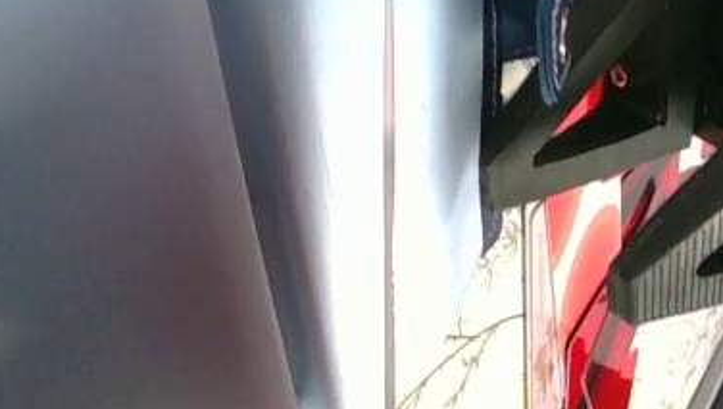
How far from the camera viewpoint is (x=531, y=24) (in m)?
0.16

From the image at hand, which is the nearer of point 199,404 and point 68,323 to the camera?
point 68,323

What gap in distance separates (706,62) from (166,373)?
0.532 ft

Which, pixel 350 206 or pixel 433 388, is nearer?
pixel 350 206

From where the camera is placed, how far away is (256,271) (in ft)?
0.35

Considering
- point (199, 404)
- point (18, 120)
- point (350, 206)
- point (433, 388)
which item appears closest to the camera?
point (18, 120)

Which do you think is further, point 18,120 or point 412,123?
point 412,123

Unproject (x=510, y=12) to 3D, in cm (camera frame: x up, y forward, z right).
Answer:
(3.7, 15.8, 2.8)

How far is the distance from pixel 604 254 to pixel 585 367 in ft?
0.13

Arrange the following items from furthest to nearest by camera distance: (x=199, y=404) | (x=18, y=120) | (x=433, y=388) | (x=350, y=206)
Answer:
(x=433, y=388)
(x=350, y=206)
(x=199, y=404)
(x=18, y=120)

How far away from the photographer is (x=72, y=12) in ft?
0.24

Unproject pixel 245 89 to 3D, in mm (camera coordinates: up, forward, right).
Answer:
(14, 104, -14)

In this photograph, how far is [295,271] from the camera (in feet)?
0.40

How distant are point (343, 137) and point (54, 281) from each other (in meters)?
0.05

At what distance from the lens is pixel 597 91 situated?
209mm

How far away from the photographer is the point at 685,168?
342 mm

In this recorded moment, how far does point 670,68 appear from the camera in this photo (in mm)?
196

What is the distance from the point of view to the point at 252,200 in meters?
0.11

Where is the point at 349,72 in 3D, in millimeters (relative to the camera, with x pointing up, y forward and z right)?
(19, 118, -2)

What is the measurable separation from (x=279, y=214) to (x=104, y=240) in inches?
1.35

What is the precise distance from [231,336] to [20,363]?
32 millimetres

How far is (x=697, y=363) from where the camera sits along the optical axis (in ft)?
1.64
